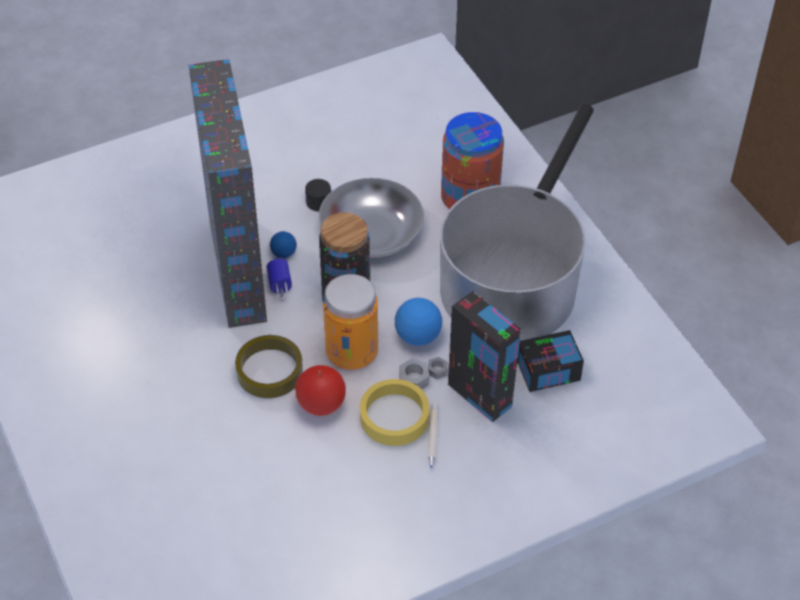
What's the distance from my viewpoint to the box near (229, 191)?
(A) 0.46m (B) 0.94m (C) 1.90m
(C) 1.90m
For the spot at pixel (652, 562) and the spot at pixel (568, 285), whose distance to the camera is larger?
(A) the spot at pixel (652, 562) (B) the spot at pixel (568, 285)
(A) the spot at pixel (652, 562)
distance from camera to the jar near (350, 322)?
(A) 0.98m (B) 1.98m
(B) 1.98m
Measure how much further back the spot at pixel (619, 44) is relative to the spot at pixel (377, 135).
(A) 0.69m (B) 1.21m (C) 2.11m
(B) 1.21m
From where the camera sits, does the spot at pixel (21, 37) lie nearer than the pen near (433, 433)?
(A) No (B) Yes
(A) No
